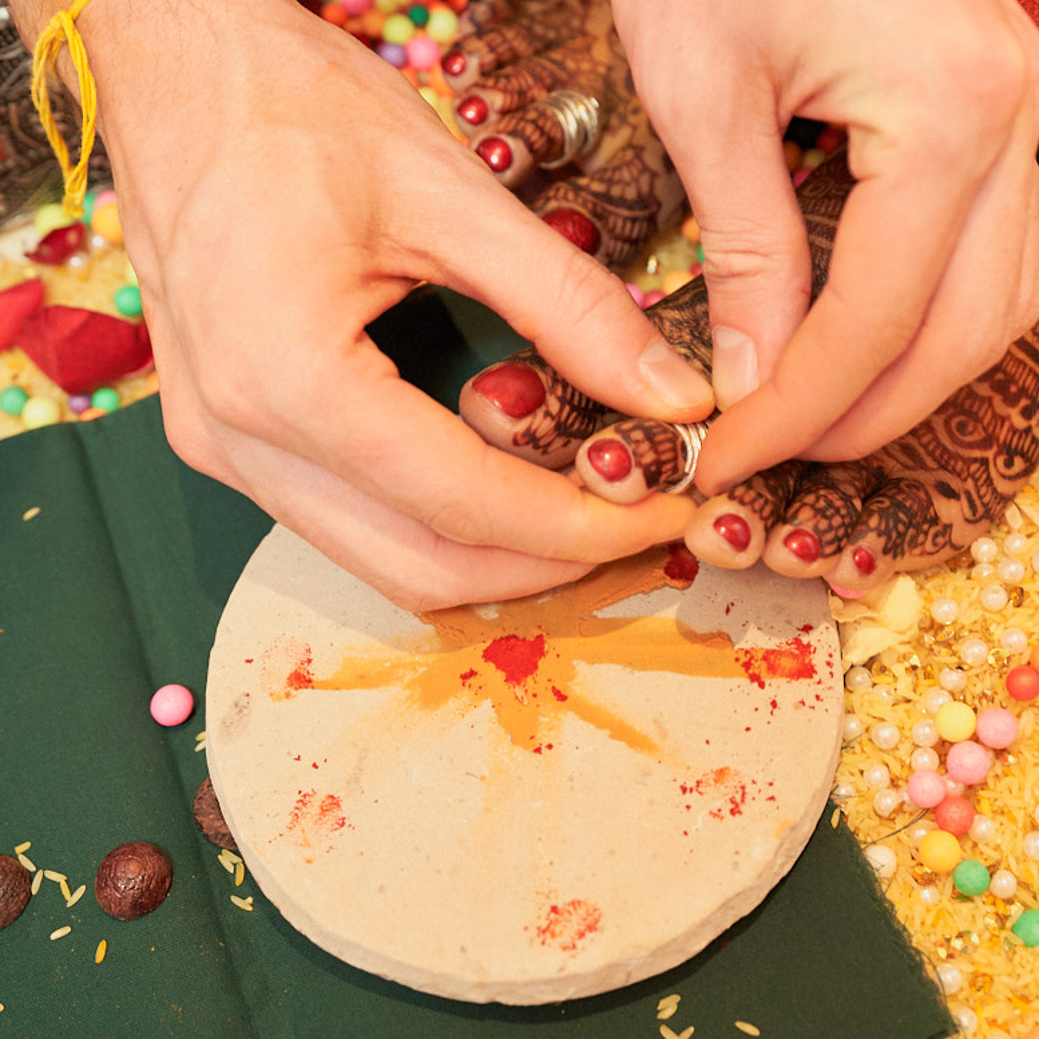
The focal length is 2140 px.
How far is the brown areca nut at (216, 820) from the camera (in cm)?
58.0
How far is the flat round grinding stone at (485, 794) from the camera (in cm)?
56.1
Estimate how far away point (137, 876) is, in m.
0.57
